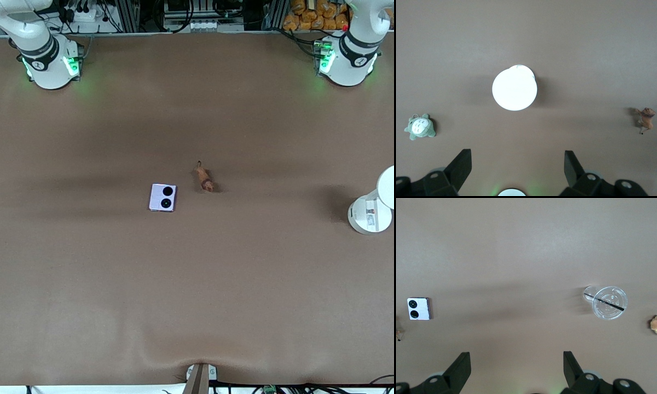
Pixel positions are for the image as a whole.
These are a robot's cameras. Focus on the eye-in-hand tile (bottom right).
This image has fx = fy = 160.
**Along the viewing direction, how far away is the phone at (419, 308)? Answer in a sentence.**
In this image, the depth of the phone at (419, 308) is roughly 586 millimetres.

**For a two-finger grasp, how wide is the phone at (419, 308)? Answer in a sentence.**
Measured across, the phone at (419, 308) comes to 81 millimetres.

